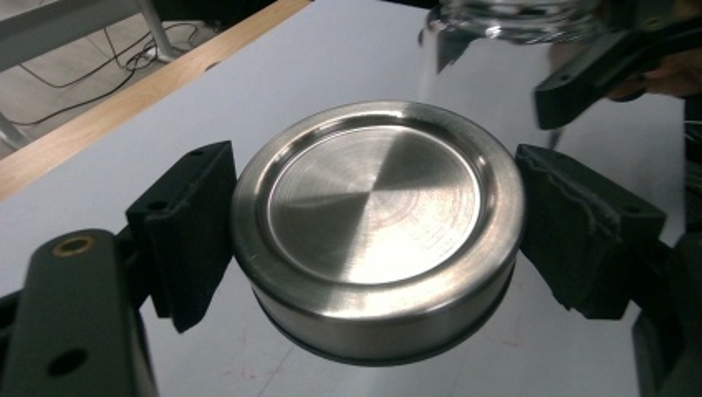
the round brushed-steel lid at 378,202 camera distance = 0.092m
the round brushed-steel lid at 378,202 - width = 0.068m
